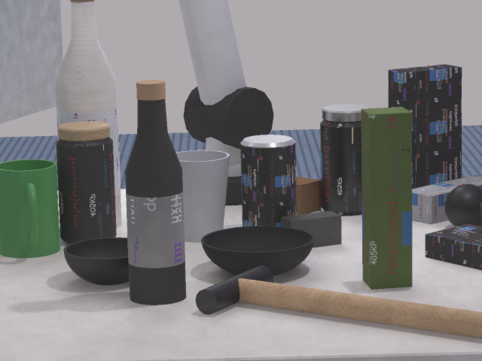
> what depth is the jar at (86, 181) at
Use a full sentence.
The photo places the jar at (86, 181) at a depth of 199 centimetres.
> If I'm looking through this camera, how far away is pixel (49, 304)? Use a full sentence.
The estimated depth of pixel (49, 304) from the camera is 176 centimetres.
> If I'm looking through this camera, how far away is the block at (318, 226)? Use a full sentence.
The block at (318, 226) appears at a camera distance of 198 centimetres.
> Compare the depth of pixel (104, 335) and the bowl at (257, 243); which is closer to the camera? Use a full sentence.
Comparing how far pixel (104, 335) and the bowl at (257, 243) are from the camera, the nearer is pixel (104, 335).
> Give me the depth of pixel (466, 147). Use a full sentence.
Relative to the camera, pixel (466, 147) sits at a depth of 612 centimetres.
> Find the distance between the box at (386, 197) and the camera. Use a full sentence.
The camera is separated from the box at (386, 197) by 177 centimetres.
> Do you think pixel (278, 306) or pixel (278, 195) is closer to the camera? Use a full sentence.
When pixel (278, 306) and pixel (278, 195) are compared by distance to the camera, the closer is pixel (278, 306).
